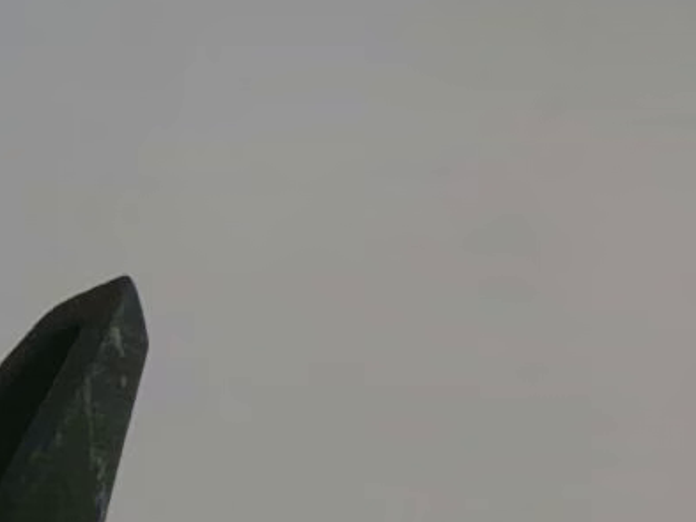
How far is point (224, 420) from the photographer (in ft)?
0.776

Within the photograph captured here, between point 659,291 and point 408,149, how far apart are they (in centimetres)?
8.2

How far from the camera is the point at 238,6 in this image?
14.61 inches

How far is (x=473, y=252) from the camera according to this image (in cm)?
27.2

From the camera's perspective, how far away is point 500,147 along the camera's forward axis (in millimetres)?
304

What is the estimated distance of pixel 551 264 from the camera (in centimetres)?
26.7

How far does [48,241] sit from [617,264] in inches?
5.36

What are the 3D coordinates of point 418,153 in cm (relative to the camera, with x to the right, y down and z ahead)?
(1.9, -2.8, 30.5)

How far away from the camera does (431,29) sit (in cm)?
35.3

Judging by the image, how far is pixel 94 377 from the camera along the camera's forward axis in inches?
4.28

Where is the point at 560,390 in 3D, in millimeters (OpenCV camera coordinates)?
(45, 27, 236)

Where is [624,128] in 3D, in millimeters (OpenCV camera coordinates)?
(76, -36, 308)

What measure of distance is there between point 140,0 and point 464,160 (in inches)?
5.25

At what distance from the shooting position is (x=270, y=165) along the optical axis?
304mm

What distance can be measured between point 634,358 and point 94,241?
5.18 inches

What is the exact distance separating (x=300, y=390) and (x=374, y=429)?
0.065 feet

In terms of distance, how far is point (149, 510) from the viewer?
0.220 meters

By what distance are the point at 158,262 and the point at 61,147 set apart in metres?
0.058
